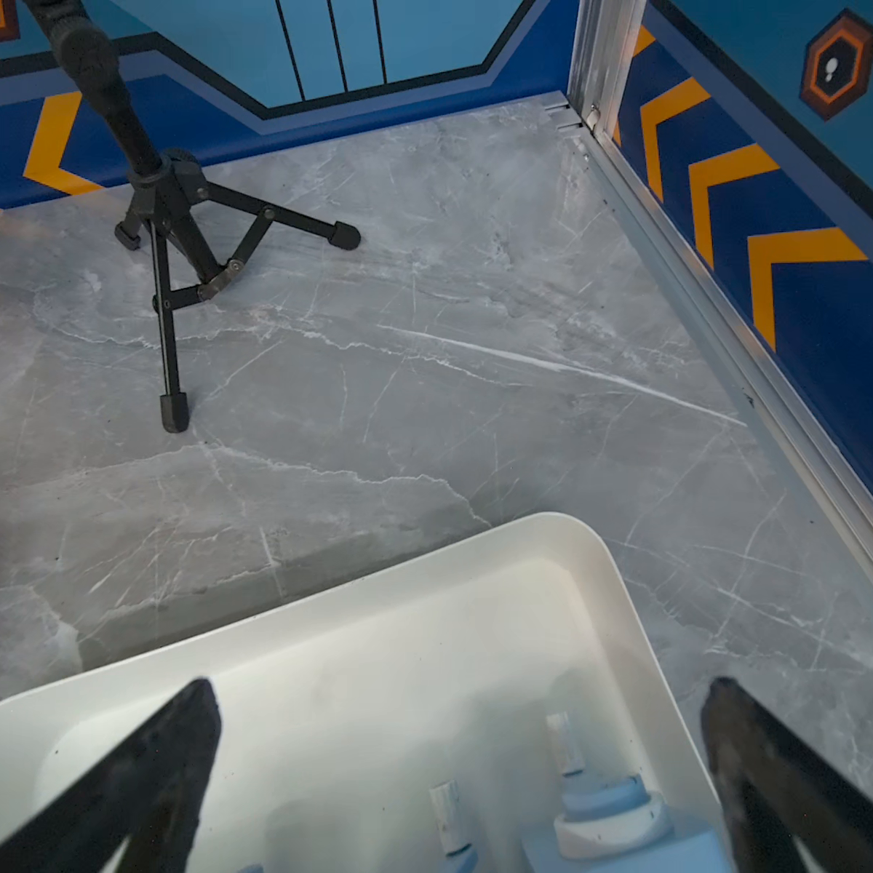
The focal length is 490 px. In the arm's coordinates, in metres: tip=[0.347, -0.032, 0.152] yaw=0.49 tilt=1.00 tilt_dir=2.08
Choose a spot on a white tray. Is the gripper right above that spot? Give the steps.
White tray: pixel (390, 686)
Where the gripper would land: (469, 726)
Offset right in the picture ≈ -0.037 m
Offset up in the picture ≈ 0.014 m
Picture right, in the arm's axes = (cos(yaw), sin(yaw)) = (cos(0.49), sin(0.49)) = (0.882, 0.471)
Picture up, in the arm's axes = (-sin(yaw), cos(yaw)) = (-0.471, 0.882)
Move = offset right * picture right + offset up * picture up = -0.037 * (0.882, 0.471) + 0.014 * (-0.471, 0.882) = (-0.039, -0.005) m
Target = tip + move = (0.347, -0.032) + (-0.039, -0.005) = (0.308, -0.037) m
Length of the move = sqrt((-0.039)^2 + (-0.005)^2) = 0.039 m
Lined up (within 0.02 m)? 0.039 >= 0.02, so no
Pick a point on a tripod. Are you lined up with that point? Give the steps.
Tripod: pixel (172, 186)
Where the gripper would land: (469, 726)
Offset right in the picture ≈ -0.159 m
Offset up in the picture ≈ 0.229 m
Picture right, in the arm's axes = (cos(yaw), sin(yaw)) = (cos(0.49), sin(0.49)) = (0.882, 0.471)
Picture up, in the arm's axes = (-sin(yaw), cos(yaw)) = (-0.471, 0.882)
Move = offset right * picture right + offset up * picture up = -0.159 * (0.882, 0.471) + 0.229 * (-0.471, 0.882) = (-0.248, 0.127) m
Target = tip + move = (0.347, -0.032) + (-0.248, 0.127) = (0.099, 0.095) m
Length of the move = sqrt((-0.248)^2 + 0.127^2) = 0.279 m
Lined up (within 0.02 m)? 0.279 >= 0.02, so no
